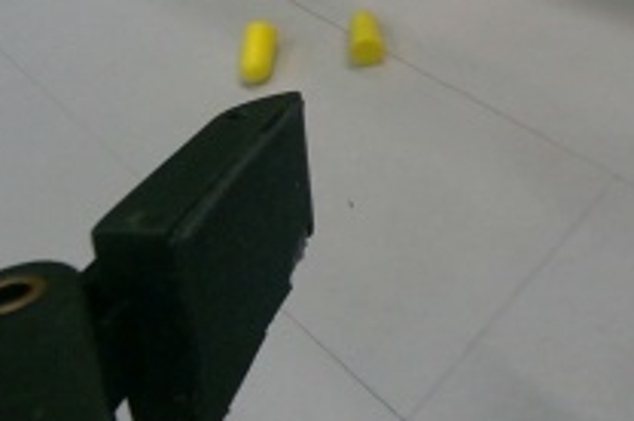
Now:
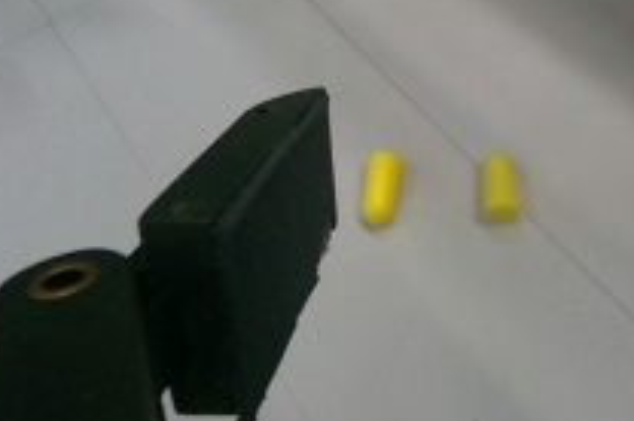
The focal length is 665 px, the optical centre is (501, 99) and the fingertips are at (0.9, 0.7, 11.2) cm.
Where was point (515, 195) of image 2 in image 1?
[378, 36]
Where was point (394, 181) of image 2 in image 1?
[270, 47]
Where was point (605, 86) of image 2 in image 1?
out of view
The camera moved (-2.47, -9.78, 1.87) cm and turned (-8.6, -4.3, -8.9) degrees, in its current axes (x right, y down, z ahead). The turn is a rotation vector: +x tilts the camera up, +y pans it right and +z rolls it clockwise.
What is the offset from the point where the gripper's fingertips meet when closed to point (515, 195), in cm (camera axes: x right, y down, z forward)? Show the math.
Same point in image 1: (378, 36)
Lens distortion: small
Without the rotation = (378, 36) rotated by (8.6, 4.3, 8.9) degrees = (445, -80)
Parallax in y = -80 - 195 = -275 px
Pixels from centre = -80 - 99 = -179 px
Depth = (focal length * move down - pixels from centre * move ahead) / parallax = (665 * (-9.78) - (-179) * 1.87) / (-275) = (-6503.7 - (-334.73)) / (-275) = -6168.97 / (-275) = 22.4 cm
Right of the camera = (x - centre x) * depth / focal length = (515 - 501) * 22.4 / 665 = 0.5 cm
Down from the camera = (y - centre y) * depth / focal length = (195 - 99) * 22.4 / 665 = 3.2 cm
Offset = (right, down, depth) - fingertips = (0.5, 3.2, 22.4) - (0.9, 0.7, 11.2) = (-0.4, 2.5, 11.2) cm
Between the fingers? no
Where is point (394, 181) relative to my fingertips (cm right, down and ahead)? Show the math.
Same point in image 1: (270, 47)
Lens distortion: small
Without the rotation = (270, 47) rotated by (8.6, 4.3, 8.9) degrees = (338, -85)
Parallax in y = -85 - 181 = -266 px
Pixels from centre = -85 - 99 = -184 px
Depth = (focal length * move down - pixels from centre * move ahead) / parallax = (665 * (-9.78) - (-184) * 1.87) / (-266) = (-6503.7 - (-344.08)) / (-266) = -6159.62 / (-266) = 23.2 cm
Right of the camera = (x - centre x) * depth / focal length = (394 - 501) * 23.2 / 665 = -3.7 cm
Down from the camera = (y - centre y) * depth / focal length = (181 - 99) * 23.2 / 665 = 2.9 cm
Offset = (right, down, depth) - fingertips = (-3.7, 2.9, 23.2) - (0.9, 0.7, 11.2) = (-4.6, 2.2, 12.0) cm
Between the fingers? no
